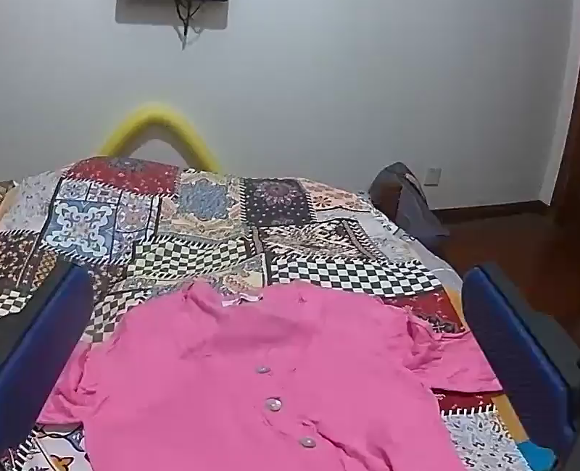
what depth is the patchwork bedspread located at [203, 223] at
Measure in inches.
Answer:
Around 34.4 in.
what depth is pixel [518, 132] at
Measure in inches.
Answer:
Around 84.9 in.
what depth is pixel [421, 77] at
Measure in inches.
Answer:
Around 72.4 in.
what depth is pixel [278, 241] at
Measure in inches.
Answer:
Around 30.7 in.
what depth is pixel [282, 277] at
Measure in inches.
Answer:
Around 25.1 in.
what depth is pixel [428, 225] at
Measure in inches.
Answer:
Around 67.7 in.
